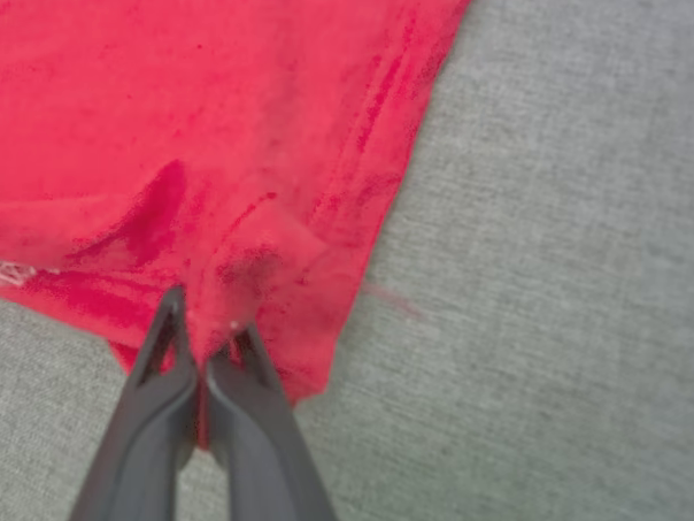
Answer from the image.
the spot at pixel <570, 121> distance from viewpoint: 16 centimetres
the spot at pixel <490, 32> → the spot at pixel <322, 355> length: 10 centimetres
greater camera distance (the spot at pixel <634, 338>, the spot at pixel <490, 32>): The spot at pixel <490, 32>
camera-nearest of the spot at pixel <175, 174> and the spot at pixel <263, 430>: The spot at pixel <263, 430>
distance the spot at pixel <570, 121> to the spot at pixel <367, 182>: 5 centimetres
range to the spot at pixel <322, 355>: 14 centimetres
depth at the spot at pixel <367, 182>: 15 centimetres
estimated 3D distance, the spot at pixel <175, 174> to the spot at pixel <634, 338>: 12 centimetres
